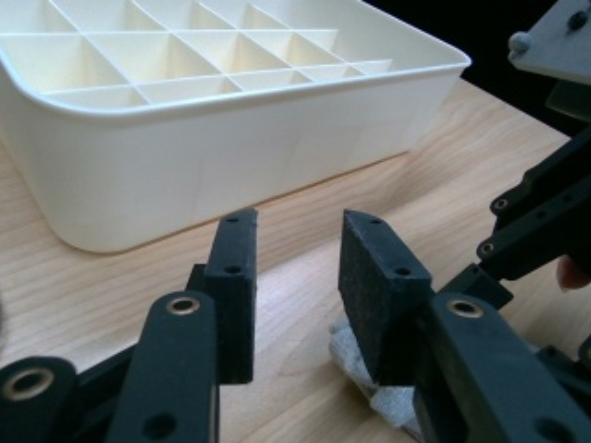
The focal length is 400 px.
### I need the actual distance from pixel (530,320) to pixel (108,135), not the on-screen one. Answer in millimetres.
About 231 millimetres

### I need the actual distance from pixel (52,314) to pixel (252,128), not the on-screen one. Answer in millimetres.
About 110 millimetres

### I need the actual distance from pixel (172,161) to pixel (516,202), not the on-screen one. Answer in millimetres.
About 144 millimetres

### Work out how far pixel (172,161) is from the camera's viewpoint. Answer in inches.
About 6.1 inches

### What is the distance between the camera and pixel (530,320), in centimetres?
About 23.0 centimetres

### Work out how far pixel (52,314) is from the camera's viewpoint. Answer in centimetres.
About 14.6 centimetres

